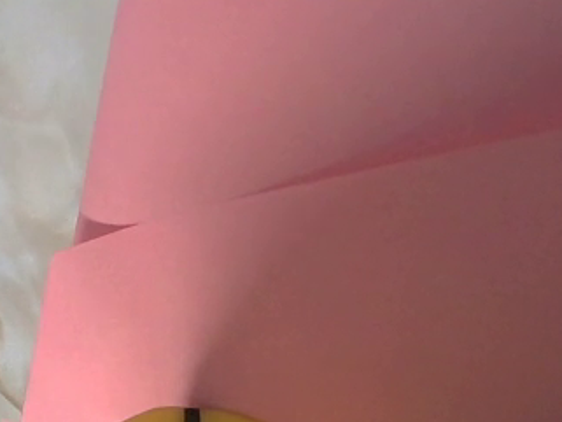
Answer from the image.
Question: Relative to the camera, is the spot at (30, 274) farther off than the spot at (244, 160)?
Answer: yes

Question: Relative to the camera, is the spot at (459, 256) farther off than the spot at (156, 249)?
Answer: no

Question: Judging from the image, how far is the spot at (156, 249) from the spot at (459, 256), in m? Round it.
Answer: Measured point to point, the spot at (156, 249) and the spot at (459, 256) are 0.04 m apart.

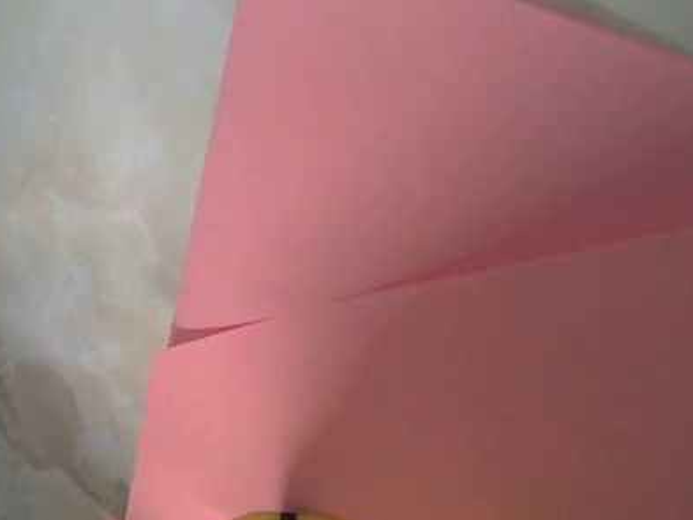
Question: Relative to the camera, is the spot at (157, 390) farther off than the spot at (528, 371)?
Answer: yes

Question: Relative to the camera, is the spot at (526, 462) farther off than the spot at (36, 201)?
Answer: no

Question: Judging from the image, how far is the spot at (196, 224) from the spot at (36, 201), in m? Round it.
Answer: Measured point to point, the spot at (196, 224) and the spot at (36, 201) are 0.05 m apart.

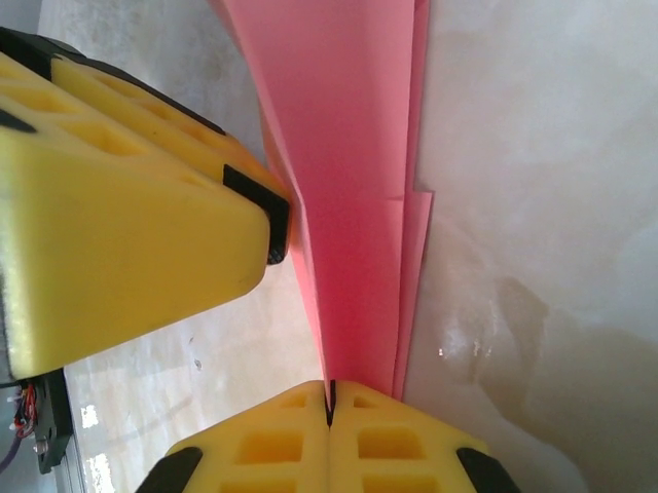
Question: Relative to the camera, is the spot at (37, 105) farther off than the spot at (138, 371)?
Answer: no

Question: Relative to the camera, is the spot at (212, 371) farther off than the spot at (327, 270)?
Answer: yes

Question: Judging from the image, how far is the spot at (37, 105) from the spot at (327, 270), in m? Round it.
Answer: Measured point to point, the spot at (37, 105) and the spot at (327, 270) are 0.06 m apart.

